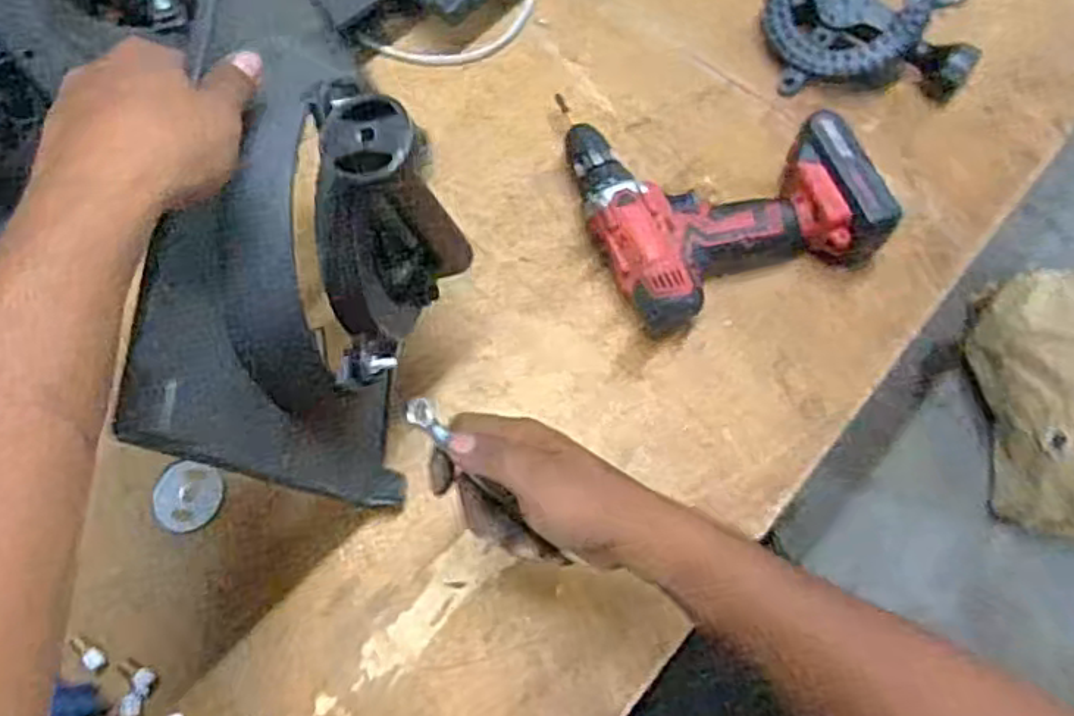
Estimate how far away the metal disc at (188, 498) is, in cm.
60.2
